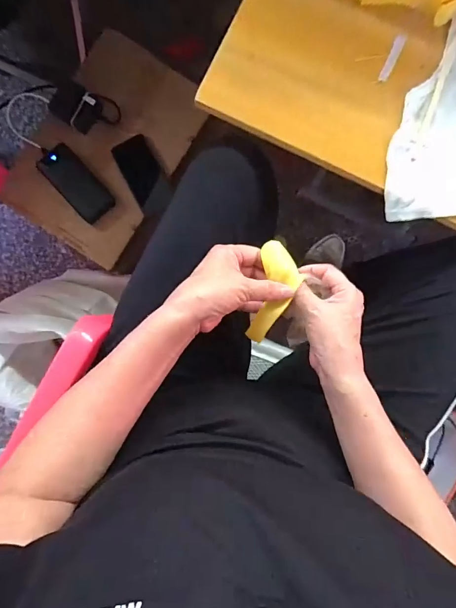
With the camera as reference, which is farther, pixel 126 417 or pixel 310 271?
pixel 310 271

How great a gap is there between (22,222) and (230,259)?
2.547 feet

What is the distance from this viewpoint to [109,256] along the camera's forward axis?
0.735m

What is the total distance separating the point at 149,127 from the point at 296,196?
356 mm

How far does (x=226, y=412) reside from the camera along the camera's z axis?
379 mm

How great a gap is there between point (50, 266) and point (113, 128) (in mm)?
378

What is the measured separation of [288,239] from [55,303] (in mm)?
544

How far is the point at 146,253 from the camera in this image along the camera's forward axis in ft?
1.563

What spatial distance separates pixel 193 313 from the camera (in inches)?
13.16

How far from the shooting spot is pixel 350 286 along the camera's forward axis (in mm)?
374

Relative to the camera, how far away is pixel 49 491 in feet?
0.966

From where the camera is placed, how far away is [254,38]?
1.399 ft

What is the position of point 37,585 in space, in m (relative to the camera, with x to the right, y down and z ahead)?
(-0.101, 0.150, 0.193)

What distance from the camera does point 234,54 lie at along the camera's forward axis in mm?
422

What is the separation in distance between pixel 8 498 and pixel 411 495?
343mm

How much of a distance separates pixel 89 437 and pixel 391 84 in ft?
1.593

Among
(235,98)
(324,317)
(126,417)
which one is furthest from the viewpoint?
(235,98)

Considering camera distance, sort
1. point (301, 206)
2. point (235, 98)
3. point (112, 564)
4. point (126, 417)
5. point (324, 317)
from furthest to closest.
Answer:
1. point (301, 206)
2. point (235, 98)
3. point (324, 317)
4. point (126, 417)
5. point (112, 564)

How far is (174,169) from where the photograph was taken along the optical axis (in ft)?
2.468

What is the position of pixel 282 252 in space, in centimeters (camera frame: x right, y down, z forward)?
(5.8, -5.5, 38.8)

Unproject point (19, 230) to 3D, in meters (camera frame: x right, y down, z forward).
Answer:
(-0.528, -0.185, 0.917)

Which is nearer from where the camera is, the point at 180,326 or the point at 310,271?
the point at 180,326

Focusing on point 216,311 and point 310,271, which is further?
point 310,271
